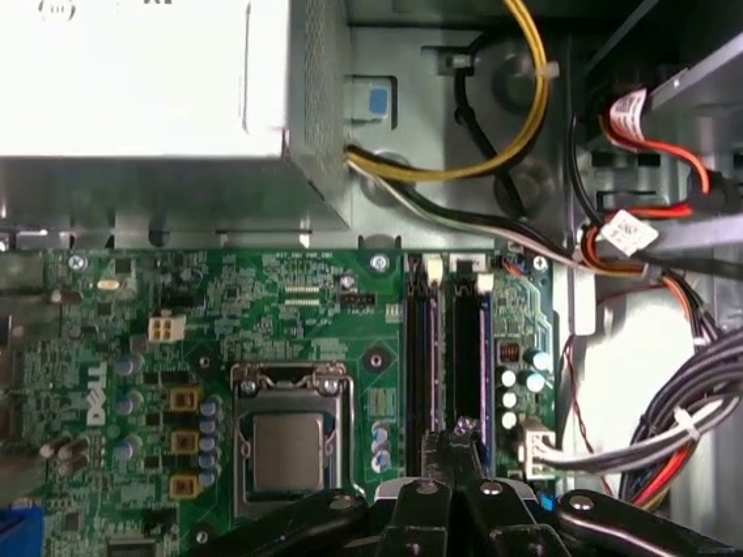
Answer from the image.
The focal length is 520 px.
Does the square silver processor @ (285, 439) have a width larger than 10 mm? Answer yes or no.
yes
